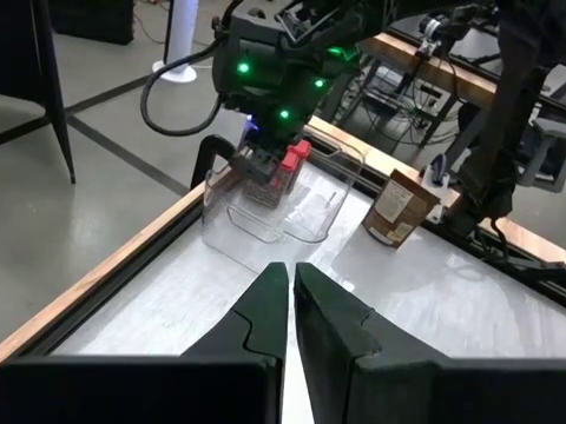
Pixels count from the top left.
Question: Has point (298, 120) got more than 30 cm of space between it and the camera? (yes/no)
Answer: Yes

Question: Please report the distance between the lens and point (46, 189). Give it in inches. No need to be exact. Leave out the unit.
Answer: 62

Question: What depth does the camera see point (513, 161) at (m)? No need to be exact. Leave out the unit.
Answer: 0.59

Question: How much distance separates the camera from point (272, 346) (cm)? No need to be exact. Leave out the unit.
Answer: 6

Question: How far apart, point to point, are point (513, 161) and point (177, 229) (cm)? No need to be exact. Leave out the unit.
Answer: 50

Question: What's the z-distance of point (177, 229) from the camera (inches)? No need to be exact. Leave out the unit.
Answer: 20

